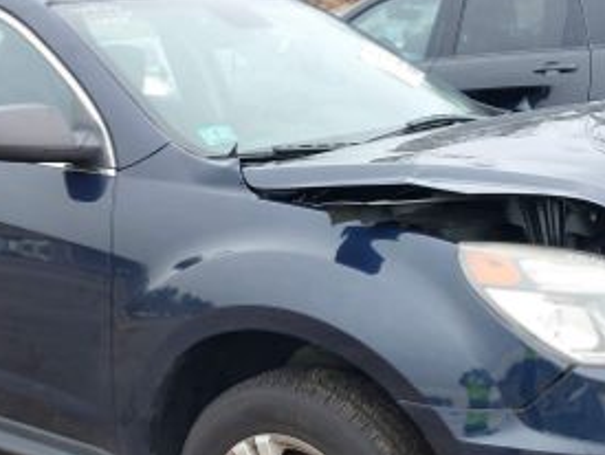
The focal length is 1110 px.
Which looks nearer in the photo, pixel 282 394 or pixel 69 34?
pixel 282 394

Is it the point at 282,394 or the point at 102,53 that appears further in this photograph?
the point at 102,53

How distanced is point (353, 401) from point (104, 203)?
928 mm

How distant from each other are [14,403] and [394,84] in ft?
5.48

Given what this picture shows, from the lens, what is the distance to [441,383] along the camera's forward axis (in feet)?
7.88

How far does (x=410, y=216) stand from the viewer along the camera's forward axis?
260 centimetres

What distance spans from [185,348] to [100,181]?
0.56 meters

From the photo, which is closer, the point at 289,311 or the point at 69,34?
the point at 289,311

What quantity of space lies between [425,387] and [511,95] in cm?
469

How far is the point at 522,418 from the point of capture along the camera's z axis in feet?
7.73

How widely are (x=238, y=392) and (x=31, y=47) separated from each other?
4.21ft

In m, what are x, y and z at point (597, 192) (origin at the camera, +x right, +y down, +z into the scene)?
(0.64, -0.07, 2.46)

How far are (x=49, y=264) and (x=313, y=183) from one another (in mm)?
897

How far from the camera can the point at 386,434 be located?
2.53 metres

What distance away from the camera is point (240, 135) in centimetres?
319

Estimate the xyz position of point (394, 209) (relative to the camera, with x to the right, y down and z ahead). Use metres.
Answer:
(0.21, -0.04, 2.61)

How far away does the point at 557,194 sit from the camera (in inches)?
95.8

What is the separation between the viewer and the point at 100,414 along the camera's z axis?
3.11m

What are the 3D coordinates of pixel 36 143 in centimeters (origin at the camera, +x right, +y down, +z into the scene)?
(-70, -22, 294)

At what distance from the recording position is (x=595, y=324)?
241cm

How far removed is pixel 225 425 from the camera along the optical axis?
278cm
